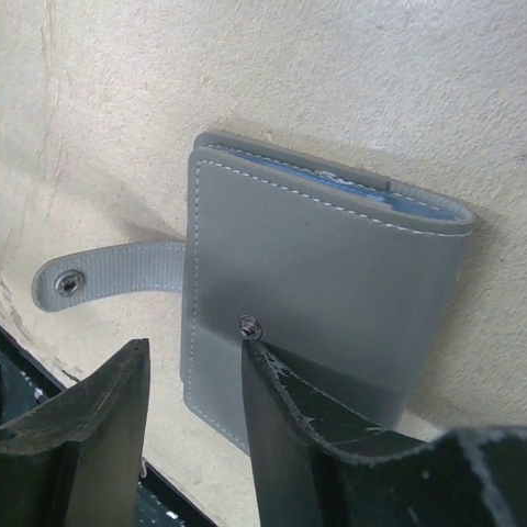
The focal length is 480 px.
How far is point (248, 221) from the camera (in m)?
0.134
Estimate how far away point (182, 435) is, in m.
0.219
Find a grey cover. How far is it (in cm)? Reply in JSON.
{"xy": [325, 251], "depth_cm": 12.0}
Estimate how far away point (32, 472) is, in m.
0.045
